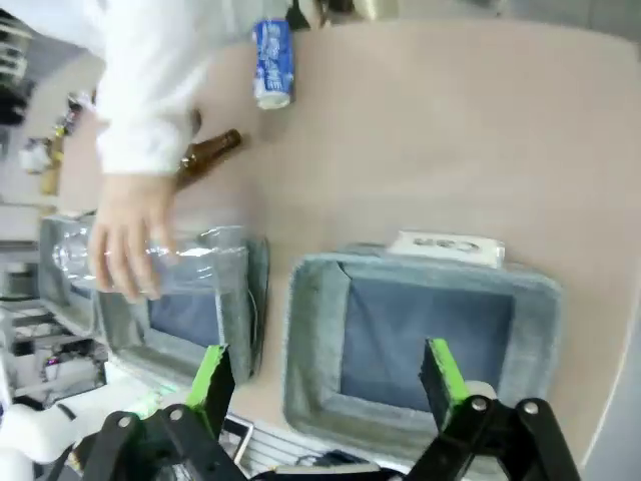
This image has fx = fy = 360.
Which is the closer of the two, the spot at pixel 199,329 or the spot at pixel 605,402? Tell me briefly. Pretty sure it's the spot at pixel 605,402.
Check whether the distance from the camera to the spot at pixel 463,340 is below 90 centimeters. Yes.
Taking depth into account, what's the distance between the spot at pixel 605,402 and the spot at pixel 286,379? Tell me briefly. Roughly 39.7 centimeters.
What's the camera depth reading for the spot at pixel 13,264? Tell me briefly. Around 181.2 centimeters.
